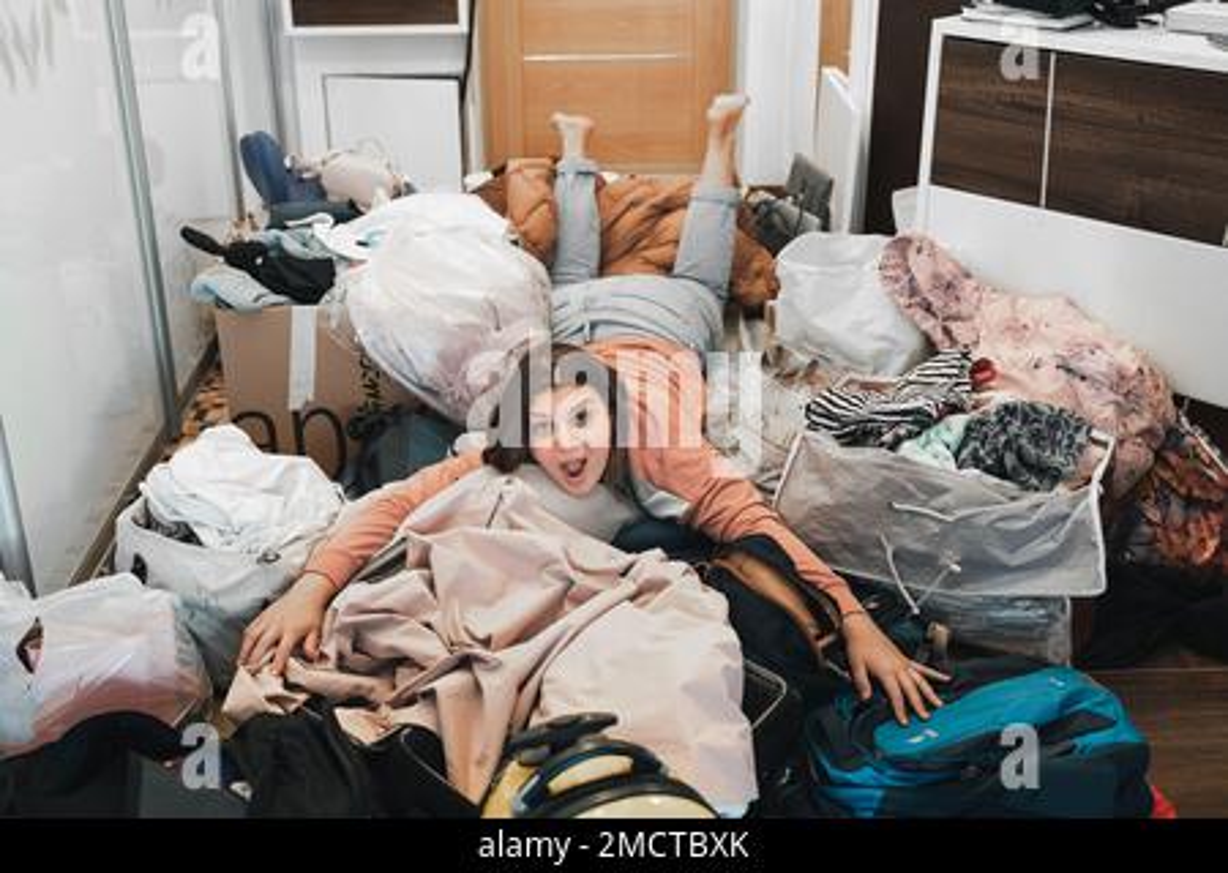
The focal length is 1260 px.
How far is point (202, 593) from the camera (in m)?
1.957
